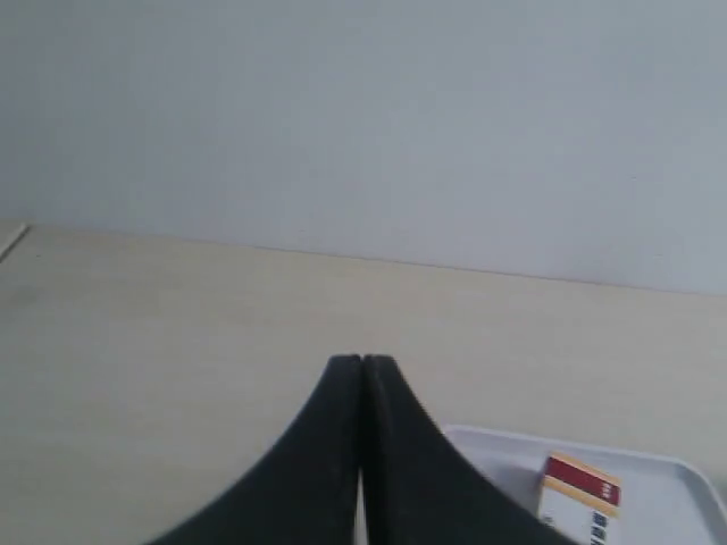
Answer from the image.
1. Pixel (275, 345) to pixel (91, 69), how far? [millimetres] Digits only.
359
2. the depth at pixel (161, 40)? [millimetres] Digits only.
592
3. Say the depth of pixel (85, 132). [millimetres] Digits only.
654
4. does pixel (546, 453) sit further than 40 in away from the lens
nope
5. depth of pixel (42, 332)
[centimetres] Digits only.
57.7
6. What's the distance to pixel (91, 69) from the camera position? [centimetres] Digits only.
61.1
